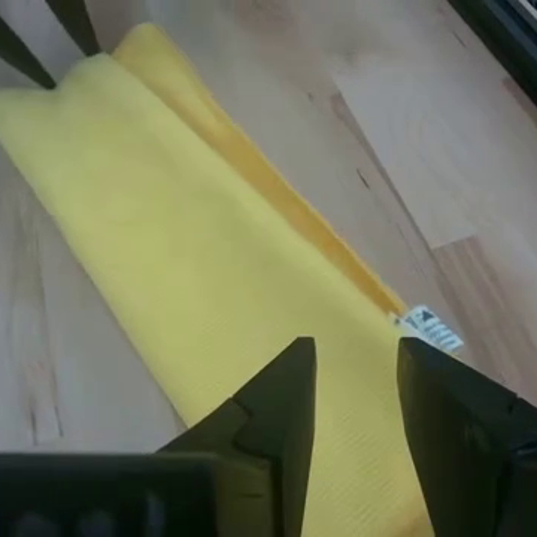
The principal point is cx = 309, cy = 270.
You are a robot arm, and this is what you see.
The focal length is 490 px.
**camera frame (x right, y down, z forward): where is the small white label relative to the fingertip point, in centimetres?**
[3.7, 0.4, 9.6]

